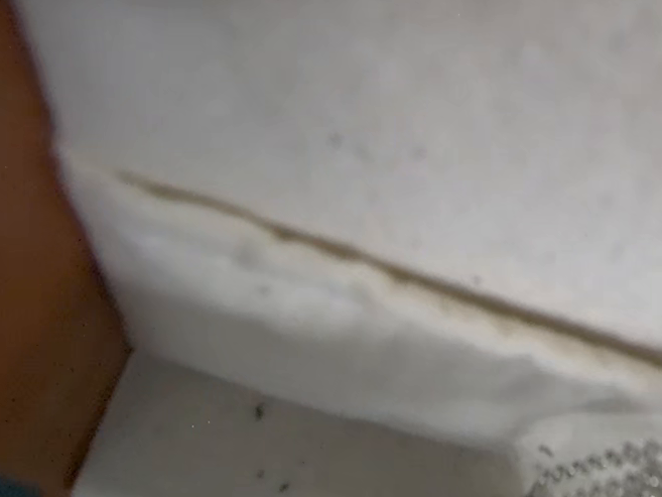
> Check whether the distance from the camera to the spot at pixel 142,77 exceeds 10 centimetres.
No
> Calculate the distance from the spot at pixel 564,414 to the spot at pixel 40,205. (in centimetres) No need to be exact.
My estimate is 6 centimetres.
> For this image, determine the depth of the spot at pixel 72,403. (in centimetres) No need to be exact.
Its depth is about 10 centimetres.
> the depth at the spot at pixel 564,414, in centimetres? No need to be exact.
9 centimetres or so.
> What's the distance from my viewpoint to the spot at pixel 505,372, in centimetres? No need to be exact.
That's 8 centimetres.
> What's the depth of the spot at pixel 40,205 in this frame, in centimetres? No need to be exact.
Maybe 8 centimetres.
